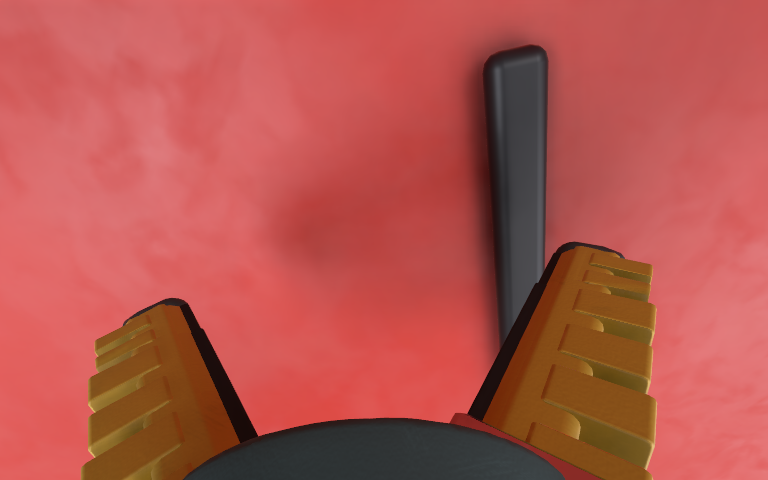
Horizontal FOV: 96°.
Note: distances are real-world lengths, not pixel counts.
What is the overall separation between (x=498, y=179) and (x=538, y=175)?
0.015 meters

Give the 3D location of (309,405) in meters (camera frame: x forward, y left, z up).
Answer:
(0.206, 0.044, -0.097)

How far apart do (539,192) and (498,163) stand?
0.068ft

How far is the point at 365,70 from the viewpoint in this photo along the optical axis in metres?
0.125

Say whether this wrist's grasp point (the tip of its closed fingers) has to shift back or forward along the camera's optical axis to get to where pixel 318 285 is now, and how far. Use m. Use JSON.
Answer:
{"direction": "forward", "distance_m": 0.051}

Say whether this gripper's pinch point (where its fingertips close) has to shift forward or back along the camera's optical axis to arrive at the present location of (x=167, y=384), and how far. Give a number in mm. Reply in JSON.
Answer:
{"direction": "back", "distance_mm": 40}

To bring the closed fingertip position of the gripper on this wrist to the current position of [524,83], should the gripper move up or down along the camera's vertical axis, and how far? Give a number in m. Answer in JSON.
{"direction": "up", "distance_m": 0.075}

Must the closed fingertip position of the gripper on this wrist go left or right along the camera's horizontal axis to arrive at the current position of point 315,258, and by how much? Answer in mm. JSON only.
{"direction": "left", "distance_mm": 28}

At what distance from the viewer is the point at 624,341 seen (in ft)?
0.223

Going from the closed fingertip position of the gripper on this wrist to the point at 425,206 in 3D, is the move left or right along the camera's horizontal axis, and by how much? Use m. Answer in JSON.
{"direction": "right", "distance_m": 0.021}

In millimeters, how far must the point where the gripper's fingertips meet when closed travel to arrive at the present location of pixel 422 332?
75

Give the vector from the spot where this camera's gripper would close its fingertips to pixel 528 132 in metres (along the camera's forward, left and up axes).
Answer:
(0.009, -0.055, 0.061)

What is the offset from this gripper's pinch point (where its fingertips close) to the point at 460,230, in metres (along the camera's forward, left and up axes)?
(0.039, -0.037, 0.027)

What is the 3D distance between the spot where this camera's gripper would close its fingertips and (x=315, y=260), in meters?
0.054

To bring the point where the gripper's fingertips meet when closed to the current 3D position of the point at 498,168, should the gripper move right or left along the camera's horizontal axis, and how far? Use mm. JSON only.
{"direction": "right", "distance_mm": 47}

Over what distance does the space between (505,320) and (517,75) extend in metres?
0.106

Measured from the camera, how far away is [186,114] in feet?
0.427

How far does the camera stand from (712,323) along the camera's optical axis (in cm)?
18.5

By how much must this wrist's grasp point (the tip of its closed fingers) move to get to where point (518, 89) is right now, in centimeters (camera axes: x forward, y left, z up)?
(0.2, -4.9, 7.4)

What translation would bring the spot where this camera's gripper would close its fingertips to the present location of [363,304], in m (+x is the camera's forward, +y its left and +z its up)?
(0.057, 0.007, -0.009)
